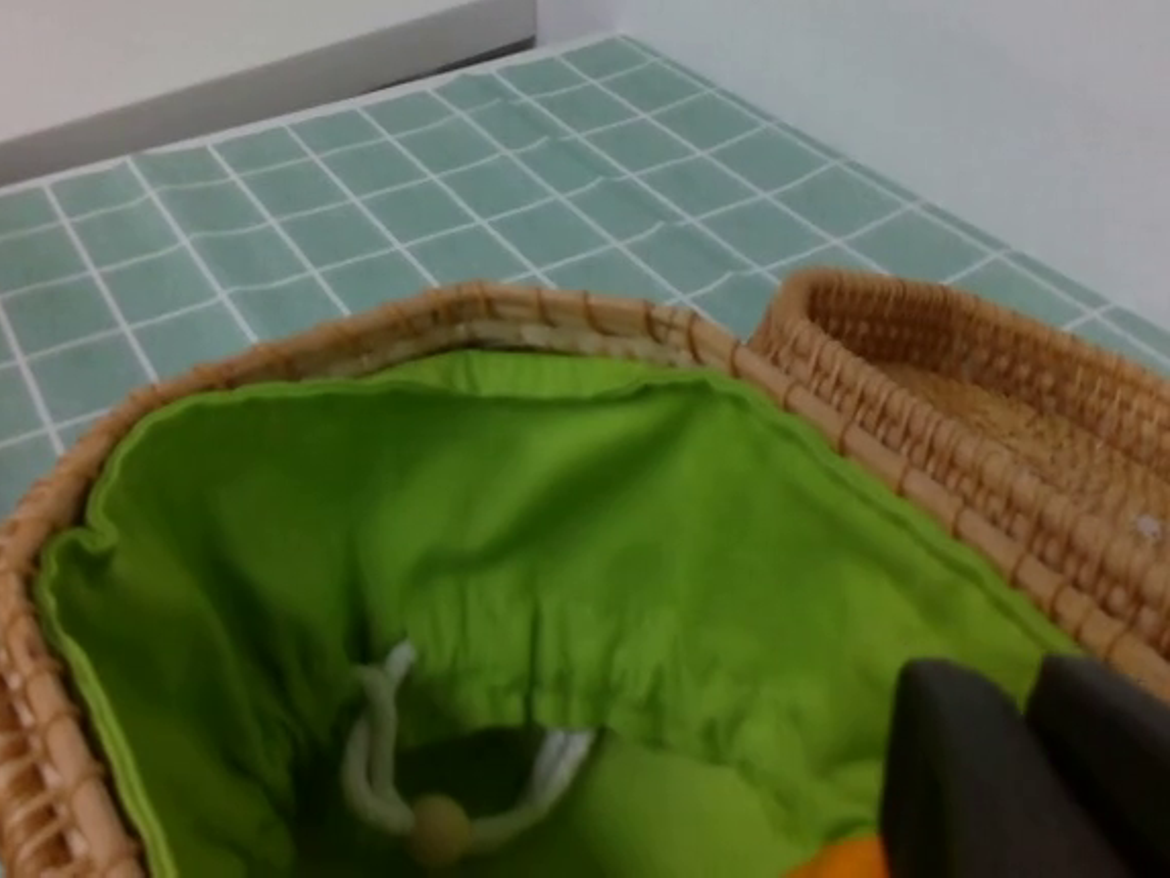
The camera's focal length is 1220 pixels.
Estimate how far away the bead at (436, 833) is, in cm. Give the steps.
Actual size ~ 1.3 cm
Edge pixels: (413, 833), (472, 833)
Size in pixels = 472 - 413 = 59 px
Distance = focal length * actual size / size in pixels = 1220 * 1.3 / 59 = 26.9 cm
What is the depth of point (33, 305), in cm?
44.9
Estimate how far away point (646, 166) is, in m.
0.509
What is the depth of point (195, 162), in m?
0.541
